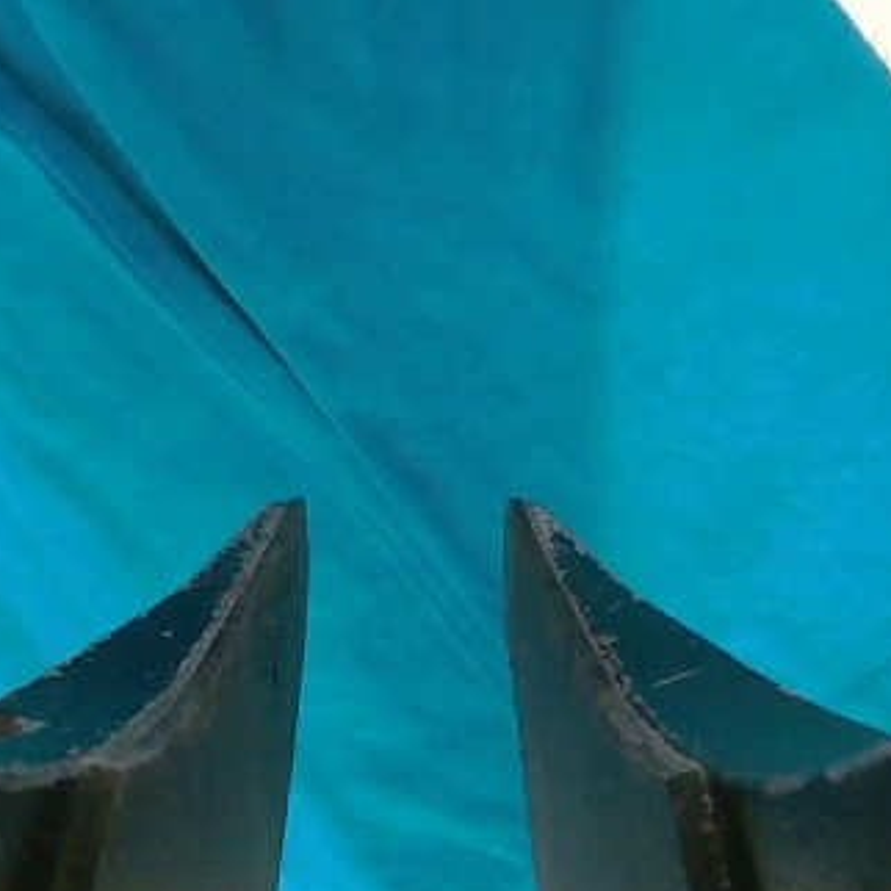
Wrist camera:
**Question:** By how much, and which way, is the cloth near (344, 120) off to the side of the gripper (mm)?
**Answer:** That's 7 millimeters left.

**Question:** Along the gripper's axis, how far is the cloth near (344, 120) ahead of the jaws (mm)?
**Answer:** It's 69 millimeters.

